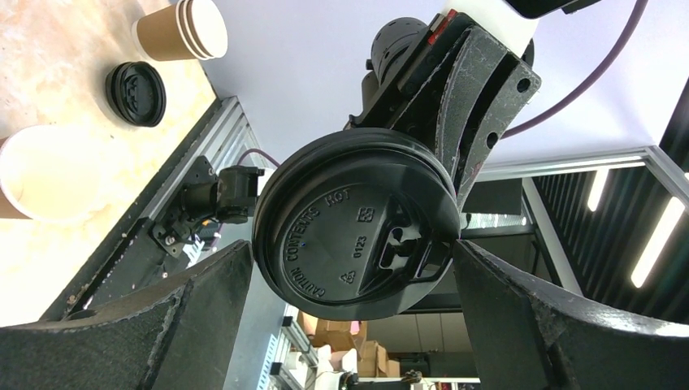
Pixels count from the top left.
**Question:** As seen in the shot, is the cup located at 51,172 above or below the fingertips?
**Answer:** Above

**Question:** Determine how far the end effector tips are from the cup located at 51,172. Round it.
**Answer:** About 39 cm

